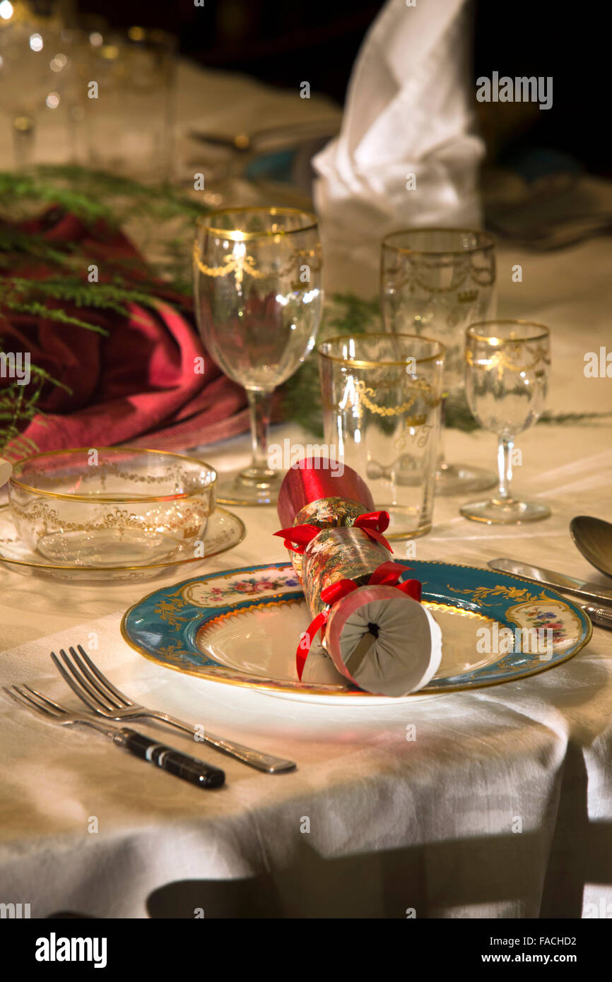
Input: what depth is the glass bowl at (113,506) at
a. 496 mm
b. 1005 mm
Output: b. 1005 mm
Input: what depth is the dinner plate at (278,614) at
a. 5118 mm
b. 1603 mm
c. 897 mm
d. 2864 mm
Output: c. 897 mm
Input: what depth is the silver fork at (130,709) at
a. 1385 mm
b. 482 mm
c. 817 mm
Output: c. 817 mm
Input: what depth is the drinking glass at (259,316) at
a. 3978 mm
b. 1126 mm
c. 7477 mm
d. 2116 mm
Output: b. 1126 mm
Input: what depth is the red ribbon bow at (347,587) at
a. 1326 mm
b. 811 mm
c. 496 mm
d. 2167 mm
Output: b. 811 mm
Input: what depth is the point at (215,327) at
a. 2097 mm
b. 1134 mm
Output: b. 1134 mm
